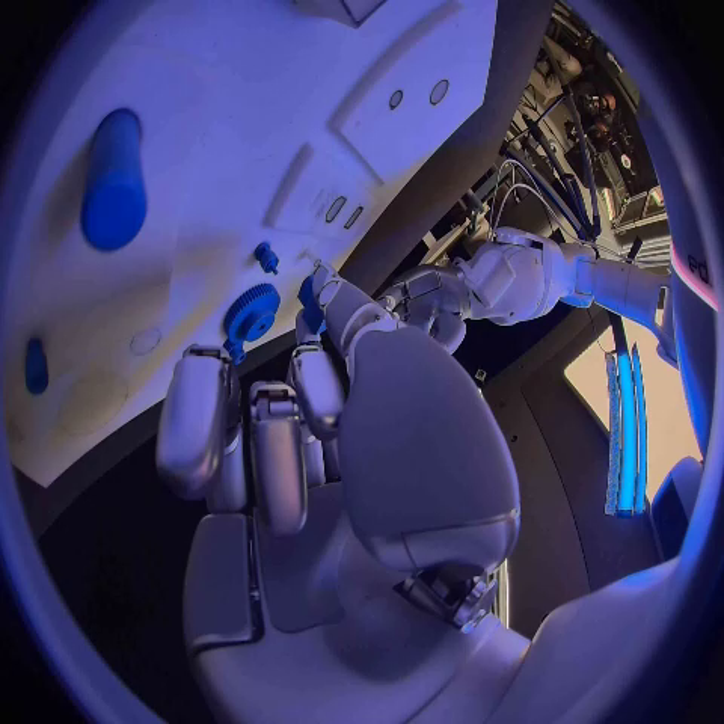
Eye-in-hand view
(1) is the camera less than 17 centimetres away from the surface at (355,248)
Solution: No
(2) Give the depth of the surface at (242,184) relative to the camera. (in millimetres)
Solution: Approx. 81 millimetres
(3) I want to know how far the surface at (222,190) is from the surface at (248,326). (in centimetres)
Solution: Approx. 11.1 centimetres
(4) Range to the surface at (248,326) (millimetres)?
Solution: Approx. 172 millimetres
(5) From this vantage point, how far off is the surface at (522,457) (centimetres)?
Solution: Approx. 148.0 centimetres
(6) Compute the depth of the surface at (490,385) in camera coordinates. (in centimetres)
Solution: Approx. 273.8 centimetres
